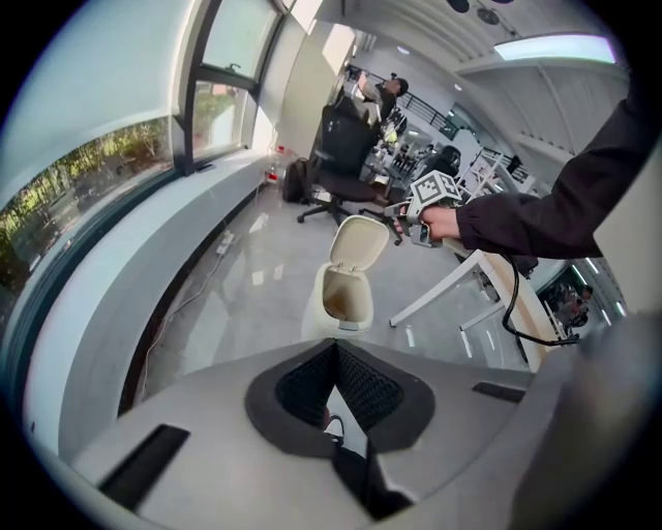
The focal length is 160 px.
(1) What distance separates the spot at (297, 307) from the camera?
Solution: Close to 86.6 centimeters.
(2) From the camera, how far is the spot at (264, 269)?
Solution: The spot at (264, 269) sits about 95.0 centimeters away.
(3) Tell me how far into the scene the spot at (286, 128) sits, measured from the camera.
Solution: The camera is 121.7 centimeters from the spot at (286, 128).
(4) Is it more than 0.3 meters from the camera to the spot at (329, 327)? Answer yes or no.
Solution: yes
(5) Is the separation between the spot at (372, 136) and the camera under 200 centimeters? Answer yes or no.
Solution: yes
